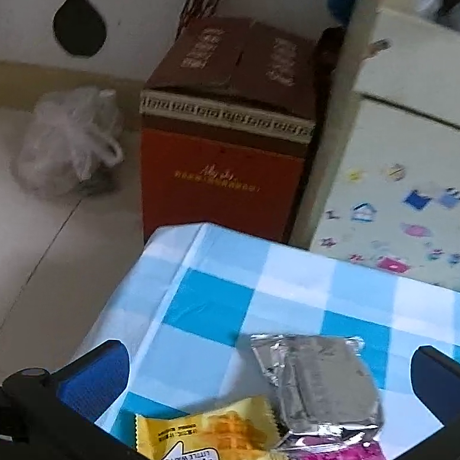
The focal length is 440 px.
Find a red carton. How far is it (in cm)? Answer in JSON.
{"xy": [227, 106], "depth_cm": 48.6}
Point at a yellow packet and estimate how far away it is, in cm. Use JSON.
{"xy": [240, 433], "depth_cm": 24.4}
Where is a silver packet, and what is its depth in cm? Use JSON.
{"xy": [329, 398], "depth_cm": 24.7}
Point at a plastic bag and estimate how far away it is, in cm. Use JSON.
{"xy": [72, 133], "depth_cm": 61.5}
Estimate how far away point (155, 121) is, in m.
0.506
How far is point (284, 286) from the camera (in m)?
0.342
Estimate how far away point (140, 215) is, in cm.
74.2
